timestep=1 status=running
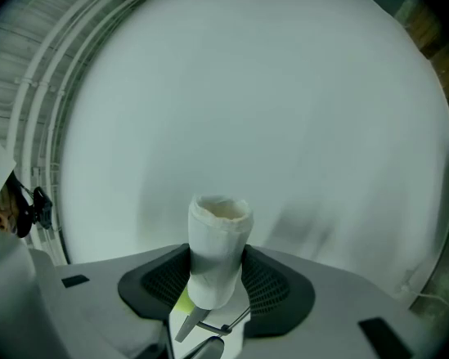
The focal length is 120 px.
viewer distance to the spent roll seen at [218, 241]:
78 millimeters
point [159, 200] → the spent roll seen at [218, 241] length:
223 millimeters
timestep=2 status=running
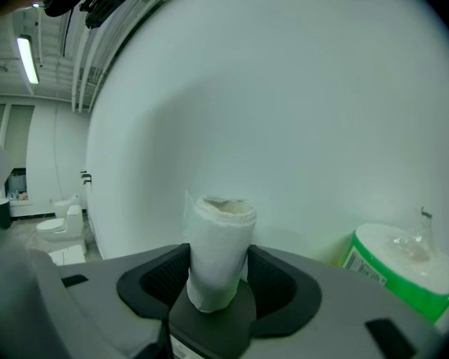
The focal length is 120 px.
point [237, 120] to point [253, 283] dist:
153 millimeters
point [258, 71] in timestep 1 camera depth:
197 millimeters
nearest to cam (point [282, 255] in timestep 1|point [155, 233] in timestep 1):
point [282, 255] in timestep 1
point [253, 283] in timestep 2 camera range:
74 millimeters
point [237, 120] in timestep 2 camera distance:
131 millimeters
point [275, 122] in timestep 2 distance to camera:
112 millimeters
